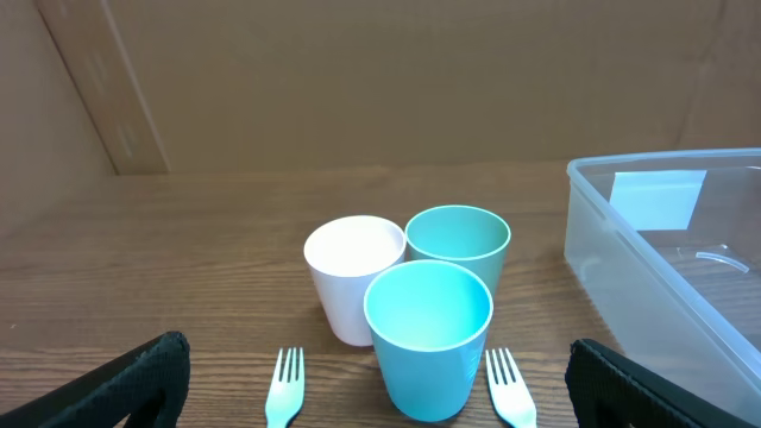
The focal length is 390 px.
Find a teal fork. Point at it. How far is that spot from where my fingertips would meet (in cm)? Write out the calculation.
Where the fingertips would meet: at (378, 352), depth ≈ 9.5 cm
Teal fork: at (287, 388), depth ≈ 27.4 cm
Ahead = object depth - fingertip depth = 27.4 - 9.5 = 17.9 cm
Right of the fingertips ≈ -6.7 cm
Down from the fingertips ≈ 8.9 cm
Distance = √(ahead² + right² + down²) = √(17.9² + (-6.7)² + 8.9²) = 21.1 cm
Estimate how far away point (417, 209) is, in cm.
49.3
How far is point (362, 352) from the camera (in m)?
0.30
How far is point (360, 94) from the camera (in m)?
0.57
